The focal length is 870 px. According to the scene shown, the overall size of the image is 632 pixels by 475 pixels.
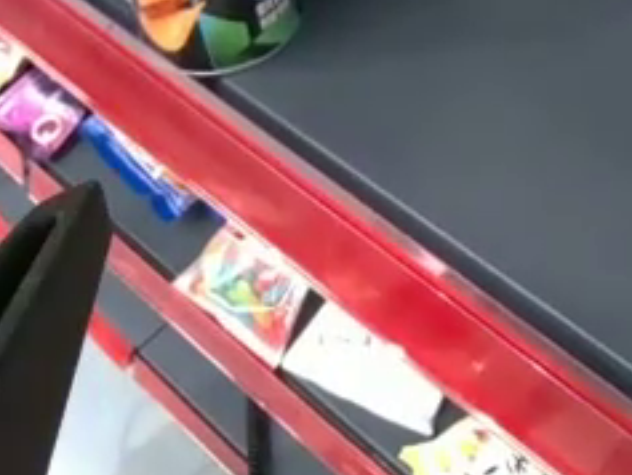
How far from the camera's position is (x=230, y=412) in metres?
1.140

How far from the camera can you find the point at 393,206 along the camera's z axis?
286 mm

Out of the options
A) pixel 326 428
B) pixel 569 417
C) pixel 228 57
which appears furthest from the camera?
pixel 326 428

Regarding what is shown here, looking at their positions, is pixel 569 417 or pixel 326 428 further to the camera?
pixel 326 428

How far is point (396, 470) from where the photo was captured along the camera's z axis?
0.658 metres

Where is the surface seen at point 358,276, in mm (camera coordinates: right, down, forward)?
(15, 13, 302)

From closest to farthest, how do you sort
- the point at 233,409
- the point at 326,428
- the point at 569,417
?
the point at 569,417, the point at 326,428, the point at 233,409

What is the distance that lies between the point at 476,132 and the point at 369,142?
0.037m

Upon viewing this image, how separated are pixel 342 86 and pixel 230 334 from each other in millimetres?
456

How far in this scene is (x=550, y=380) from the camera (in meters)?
0.253

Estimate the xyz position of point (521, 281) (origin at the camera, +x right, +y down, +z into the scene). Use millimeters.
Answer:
(62, 13, 263)

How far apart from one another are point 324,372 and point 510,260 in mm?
448

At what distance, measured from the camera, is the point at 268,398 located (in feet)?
2.423

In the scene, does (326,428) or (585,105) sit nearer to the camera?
(585,105)

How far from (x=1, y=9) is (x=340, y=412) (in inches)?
15.73

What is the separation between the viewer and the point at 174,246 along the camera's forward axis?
0.797 metres

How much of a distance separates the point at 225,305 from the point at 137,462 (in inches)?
22.84

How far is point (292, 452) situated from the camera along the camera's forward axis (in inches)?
43.00

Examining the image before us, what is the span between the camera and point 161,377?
119.5 cm

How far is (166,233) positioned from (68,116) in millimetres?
182

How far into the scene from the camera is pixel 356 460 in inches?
26.80

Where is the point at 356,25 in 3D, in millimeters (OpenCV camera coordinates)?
(16, -81, 336)

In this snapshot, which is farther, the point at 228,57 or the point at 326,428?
the point at 326,428
